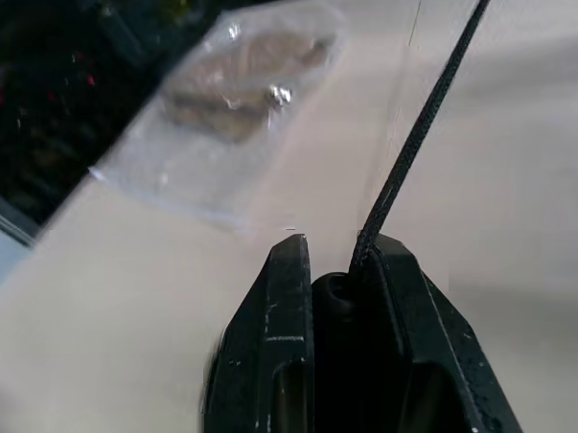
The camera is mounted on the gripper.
Question: Say the depth of the surface at (405, 262). In cm, please. Format: JSON
Answer: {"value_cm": 7.4}

Question: What distance is the surface at (223, 174) from the camera at? In cm, please. Format: JSON
Answer: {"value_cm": 40.6}

Question: Which is at a greater distance from the camera, the surface at (256, 138) or the surface at (365, 261)? Format: JSON
Answer: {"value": "surface at (256, 138)"}

Question: How far from the camera would you say the surface at (147, 180) is? In cm, please. Format: JSON
Answer: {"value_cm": 45.6}

Question: Compute the depth of the surface at (192, 145) in camera coordinates. In cm, please. Format: JSON
Answer: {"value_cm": 45.7}

